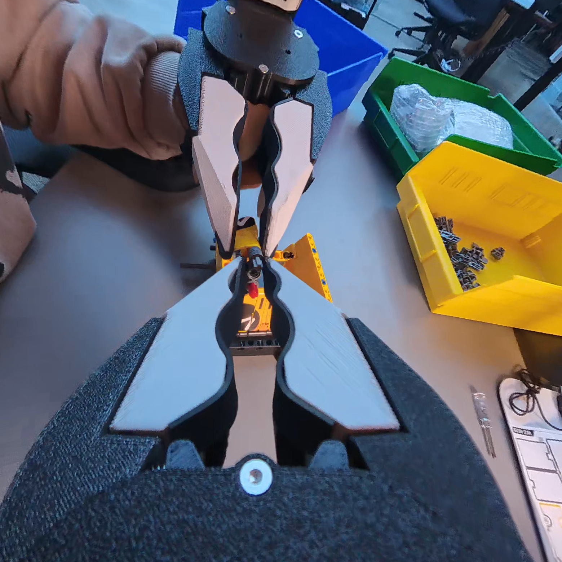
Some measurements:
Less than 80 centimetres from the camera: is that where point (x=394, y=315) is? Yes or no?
yes
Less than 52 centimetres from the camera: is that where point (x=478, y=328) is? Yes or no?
yes
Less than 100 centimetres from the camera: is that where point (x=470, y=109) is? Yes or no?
yes
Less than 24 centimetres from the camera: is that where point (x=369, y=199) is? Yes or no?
no
